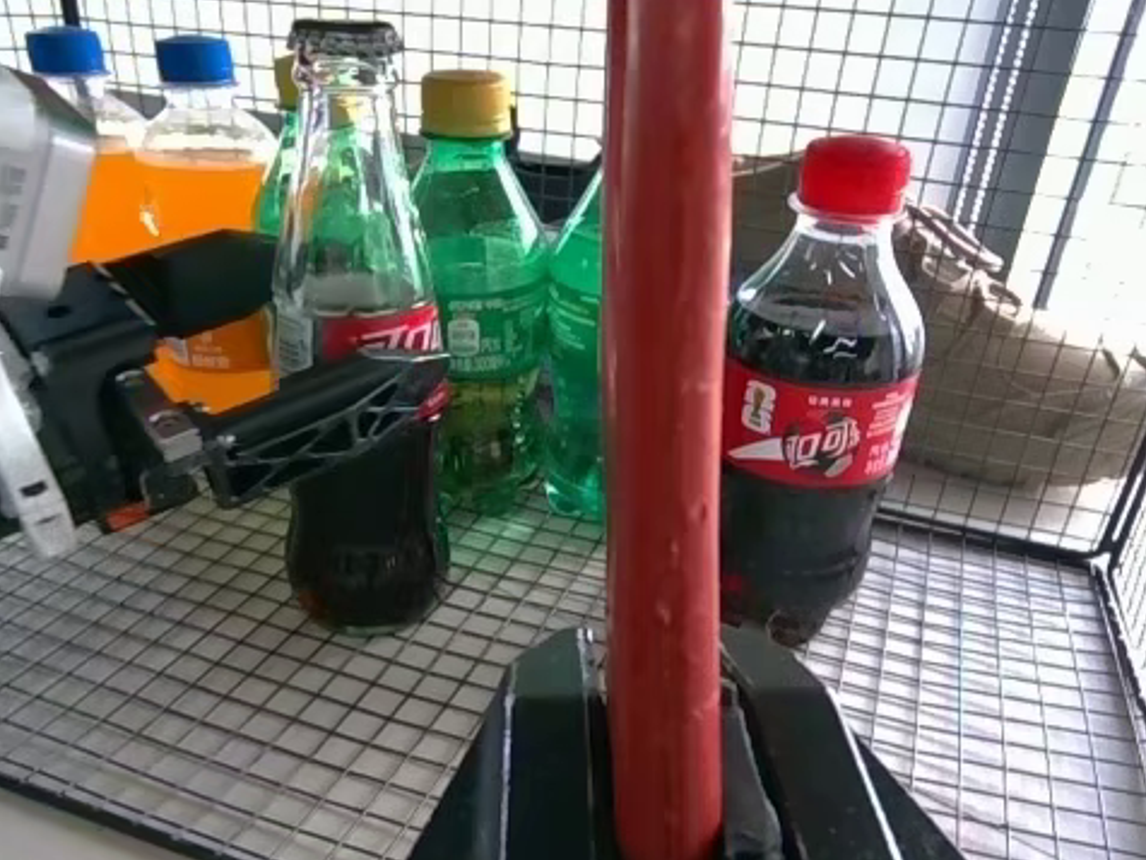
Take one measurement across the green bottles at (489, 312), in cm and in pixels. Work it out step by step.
Physical size ~ 15.0 cm
Opposite edges: (467, 73), (507, 508)
Size in pixels = sqrt((507 - 467)**2 + (508 - 73)**2) = 437 px
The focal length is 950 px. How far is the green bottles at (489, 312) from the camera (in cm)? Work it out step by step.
Distance from the camera = focal length * physical size / size in pixels = 950 * 15.0 / 437 = 32.6 cm
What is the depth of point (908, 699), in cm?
29.7
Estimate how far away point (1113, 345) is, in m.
0.387
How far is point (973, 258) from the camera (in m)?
0.413
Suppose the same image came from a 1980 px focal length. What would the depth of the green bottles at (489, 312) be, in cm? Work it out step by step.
Distance from the camera = focal length * physical size / size in pixels = 1980 * 15.0 / 437 = 68.0 cm
